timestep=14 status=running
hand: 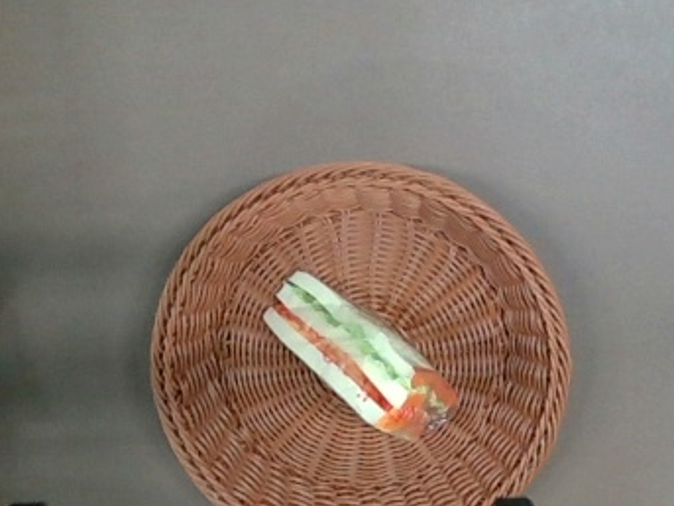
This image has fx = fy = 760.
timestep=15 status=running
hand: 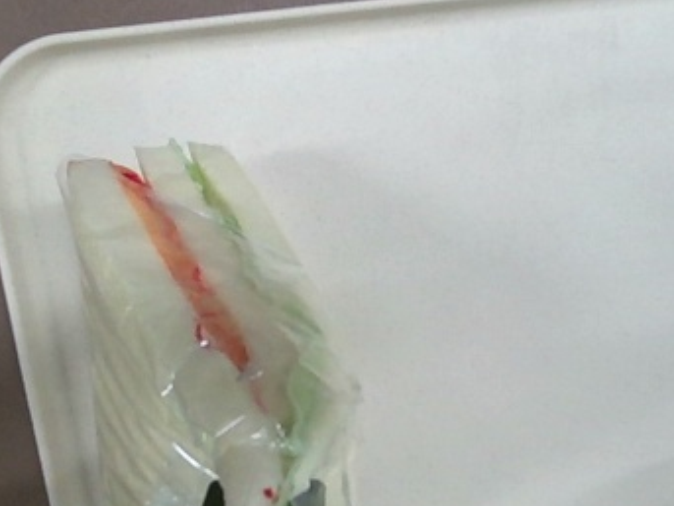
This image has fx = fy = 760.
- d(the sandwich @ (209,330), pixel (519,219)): 16 cm
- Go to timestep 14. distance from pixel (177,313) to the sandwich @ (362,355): 14 cm
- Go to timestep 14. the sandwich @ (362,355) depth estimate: 48 cm
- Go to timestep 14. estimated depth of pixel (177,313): 54 cm
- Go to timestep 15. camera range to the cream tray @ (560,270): 30 cm
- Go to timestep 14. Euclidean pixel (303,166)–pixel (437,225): 11 cm
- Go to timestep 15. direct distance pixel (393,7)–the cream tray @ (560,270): 12 cm
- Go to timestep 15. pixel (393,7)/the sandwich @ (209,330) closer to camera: The sandwich @ (209,330)
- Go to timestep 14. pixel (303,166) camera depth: 56 cm
